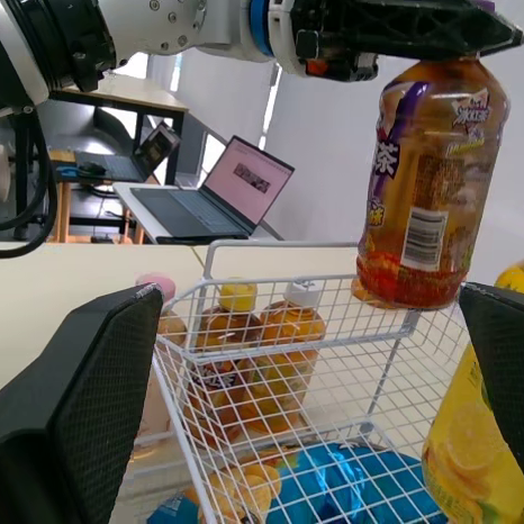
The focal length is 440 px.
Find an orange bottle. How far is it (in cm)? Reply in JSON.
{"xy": [443, 110], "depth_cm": 20.7}
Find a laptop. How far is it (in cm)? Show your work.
Location: (246, 180)
Edge pixels: (164, 226), (286, 164)
Size in pixels = √((286 - 164)² + (226 - 164)²) = 137 px
Actual size ≈ 36.4 cm
Distance from the camera = focal length · actual size / size in pixels = 440 · 36.4 / 137 = 116.9 cm
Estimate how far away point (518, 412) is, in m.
0.079
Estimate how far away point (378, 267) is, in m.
0.254
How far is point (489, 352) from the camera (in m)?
0.091
